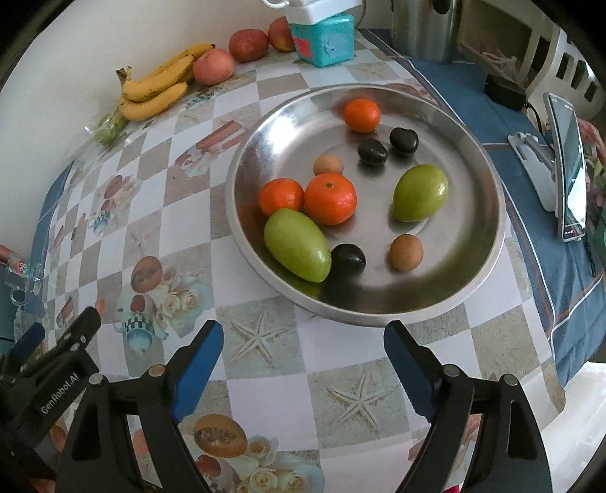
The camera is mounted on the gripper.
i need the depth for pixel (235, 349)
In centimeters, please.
Looks like 17.2 cm.
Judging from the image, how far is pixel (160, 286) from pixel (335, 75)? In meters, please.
My estimate is 0.343 m.
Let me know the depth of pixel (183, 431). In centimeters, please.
It's about 15.2 cm away.
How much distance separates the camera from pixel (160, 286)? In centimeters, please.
Approximately 20.0 cm.
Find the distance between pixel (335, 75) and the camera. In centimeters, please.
I'd say 24.6 cm.
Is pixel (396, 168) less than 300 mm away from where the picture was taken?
Yep.
